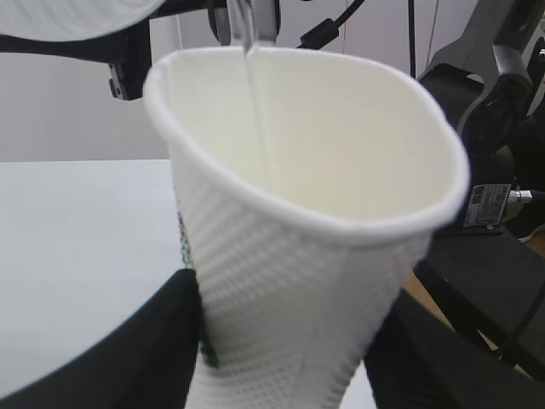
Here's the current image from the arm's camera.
camera to the spot at pixel [513, 48] distance pls
In millimeters, please. -> I'd estimate 363 millimetres.
Compared with the cup at pixel [315, 256], is the spot at pixel [361, 139] farther from the camera? Yes or no? -> Yes
what depth is the spot at pixel [362, 185] at
In millimeters, please. -> 123 millimetres or so.
distance camera the spot at pixel [428, 127]
In millimeters, please. -> 97 millimetres or so.
What's the depth of the spot at pixel [190, 327] in this frame? In millimeters, please. -> About 105 millimetres.
please estimate depth for the spot at pixel [450, 385]
In millimeters, please. -> The depth is 66 millimetres.
Length of the straight line joining the cup at pixel [315, 256] and the spot at pixel [430, 110]? In millimeters, please. -> approx 50 millimetres
